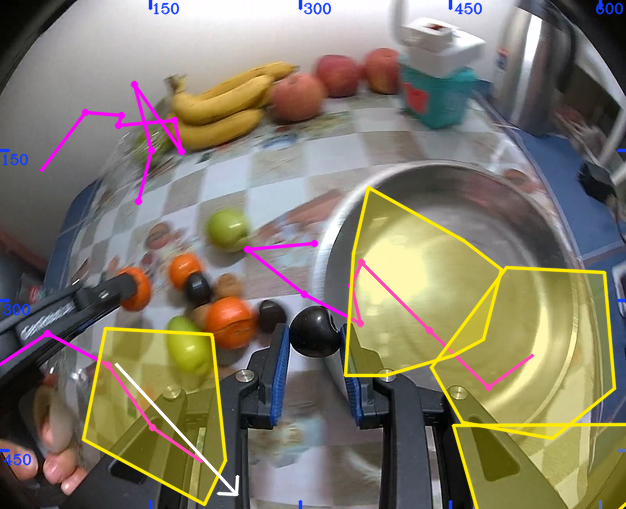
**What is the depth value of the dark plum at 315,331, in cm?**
11.4

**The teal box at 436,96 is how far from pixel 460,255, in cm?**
18.8

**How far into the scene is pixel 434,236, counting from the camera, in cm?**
19.1

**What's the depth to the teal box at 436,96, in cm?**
19.4

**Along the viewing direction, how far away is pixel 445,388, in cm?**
14.5

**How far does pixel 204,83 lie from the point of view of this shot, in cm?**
31.4

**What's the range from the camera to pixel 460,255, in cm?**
18.0

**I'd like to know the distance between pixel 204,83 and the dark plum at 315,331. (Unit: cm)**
47.2

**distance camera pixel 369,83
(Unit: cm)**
28.0

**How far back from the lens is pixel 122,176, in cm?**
35.7

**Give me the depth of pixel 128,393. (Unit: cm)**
19.2

